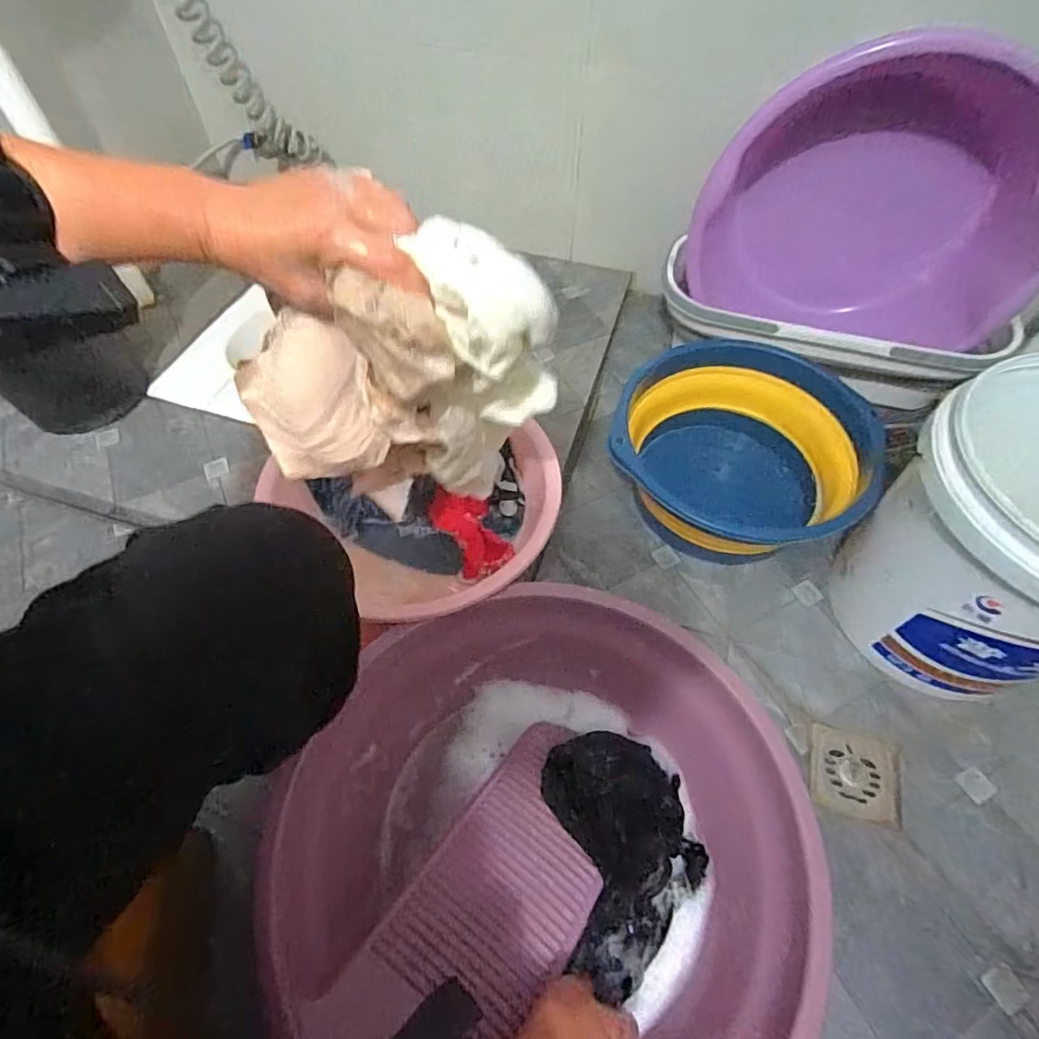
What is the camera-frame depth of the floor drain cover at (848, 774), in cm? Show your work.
Edges: (811, 724), (898, 824)
Actual size across the line of sight ≈ 16.5 cm
Size in the image = √((898 - 811)² + (824 - 724)²) = 133 px
Focal length ≈ 560 px
Distance = focal length × actual size / size in the image = 560 × 16.5 / 133 = 69.5 cm
